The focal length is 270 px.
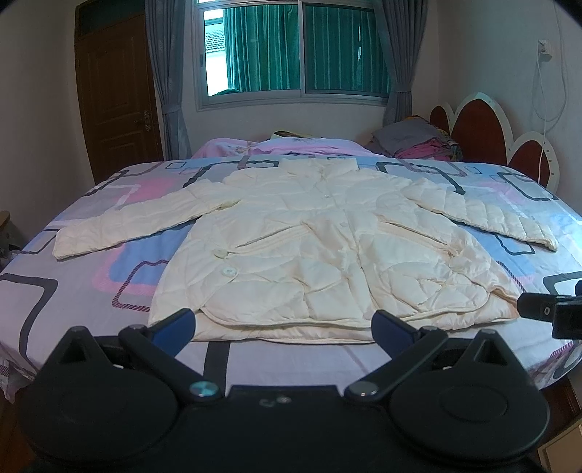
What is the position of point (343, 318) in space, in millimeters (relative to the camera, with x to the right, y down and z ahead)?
(65, 83, 299)

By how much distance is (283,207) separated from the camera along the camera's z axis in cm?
56.9

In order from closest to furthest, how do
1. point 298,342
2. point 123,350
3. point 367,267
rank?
point 123,350 → point 298,342 → point 367,267

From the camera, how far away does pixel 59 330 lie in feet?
0.929

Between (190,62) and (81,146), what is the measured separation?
134.5 cm

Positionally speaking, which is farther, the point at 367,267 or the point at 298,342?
the point at 367,267

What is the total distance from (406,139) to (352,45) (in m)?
1.007

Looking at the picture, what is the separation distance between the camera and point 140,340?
82mm

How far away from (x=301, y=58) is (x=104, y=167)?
81.82 inches

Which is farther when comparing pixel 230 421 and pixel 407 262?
pixel 407 262

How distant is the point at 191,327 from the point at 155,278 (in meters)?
0.309

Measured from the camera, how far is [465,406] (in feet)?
0.148

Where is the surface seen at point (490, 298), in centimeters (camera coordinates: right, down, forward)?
(28.7, 7.4, 29.9)

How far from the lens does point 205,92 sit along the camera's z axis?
195.0 cm

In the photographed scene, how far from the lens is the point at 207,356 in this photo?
28.4 cm

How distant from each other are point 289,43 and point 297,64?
0.696 feet

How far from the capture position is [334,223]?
0.450m

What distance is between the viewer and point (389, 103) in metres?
1.990

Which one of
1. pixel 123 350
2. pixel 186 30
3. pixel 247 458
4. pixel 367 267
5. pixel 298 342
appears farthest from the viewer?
pixel 186 30

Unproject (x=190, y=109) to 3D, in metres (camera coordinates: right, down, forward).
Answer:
(-0.814, -1.163, 1.999)

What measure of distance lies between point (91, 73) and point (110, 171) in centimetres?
102.3

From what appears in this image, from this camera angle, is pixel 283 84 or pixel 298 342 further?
pixel 283 84

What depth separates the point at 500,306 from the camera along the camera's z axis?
284 millimetres
